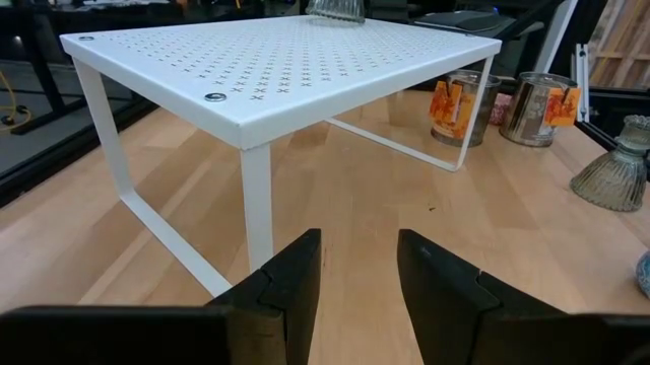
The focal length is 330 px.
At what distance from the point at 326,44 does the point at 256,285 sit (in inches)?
9.74

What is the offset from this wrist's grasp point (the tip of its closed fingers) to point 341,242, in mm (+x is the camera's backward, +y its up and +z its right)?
(-190, -32, 2)

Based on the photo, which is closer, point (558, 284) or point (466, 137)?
point (558, 284)

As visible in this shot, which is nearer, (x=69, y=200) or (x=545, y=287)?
(x=545, y=287)

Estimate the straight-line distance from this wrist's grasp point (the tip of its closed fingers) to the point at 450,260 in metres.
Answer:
0.035

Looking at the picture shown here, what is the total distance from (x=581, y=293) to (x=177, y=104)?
1.062 ft

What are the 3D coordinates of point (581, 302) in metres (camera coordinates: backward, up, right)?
(-0.257, -0.092, 0.200)

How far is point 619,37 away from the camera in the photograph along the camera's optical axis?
300.5 cm

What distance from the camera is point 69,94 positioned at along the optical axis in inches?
117.19

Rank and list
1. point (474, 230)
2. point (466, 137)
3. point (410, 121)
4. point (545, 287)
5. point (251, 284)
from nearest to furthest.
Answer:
point (251, 284), point (545, 287), point (474, 230), point (466, 137), point (410, 121)

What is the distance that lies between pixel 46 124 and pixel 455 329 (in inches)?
133.02

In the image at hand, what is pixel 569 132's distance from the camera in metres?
0.552

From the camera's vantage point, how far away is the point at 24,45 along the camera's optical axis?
2.373 meters

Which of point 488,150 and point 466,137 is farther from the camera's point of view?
point 488,150

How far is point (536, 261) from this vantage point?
11.51 inches

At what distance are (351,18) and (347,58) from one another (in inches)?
6.22

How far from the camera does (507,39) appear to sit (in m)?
0.624

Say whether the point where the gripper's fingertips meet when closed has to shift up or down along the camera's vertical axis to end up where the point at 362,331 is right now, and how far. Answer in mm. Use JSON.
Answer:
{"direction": "down", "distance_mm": 82}

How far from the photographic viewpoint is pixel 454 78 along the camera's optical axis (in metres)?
0.438

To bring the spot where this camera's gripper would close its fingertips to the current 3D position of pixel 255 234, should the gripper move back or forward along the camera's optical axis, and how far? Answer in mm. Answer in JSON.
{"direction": "forward", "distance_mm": 55}

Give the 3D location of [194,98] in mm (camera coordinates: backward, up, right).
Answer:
(-148, 39, -60)

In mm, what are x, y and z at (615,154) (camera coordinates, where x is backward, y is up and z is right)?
(-370, 36, 328)

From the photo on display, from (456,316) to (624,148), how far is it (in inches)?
16.92

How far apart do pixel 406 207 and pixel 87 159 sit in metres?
0.382

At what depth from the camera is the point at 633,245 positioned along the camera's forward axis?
317 mm

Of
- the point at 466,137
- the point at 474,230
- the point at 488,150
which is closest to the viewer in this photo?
the point at 474,230

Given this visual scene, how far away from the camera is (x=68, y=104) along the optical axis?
2.805 meters
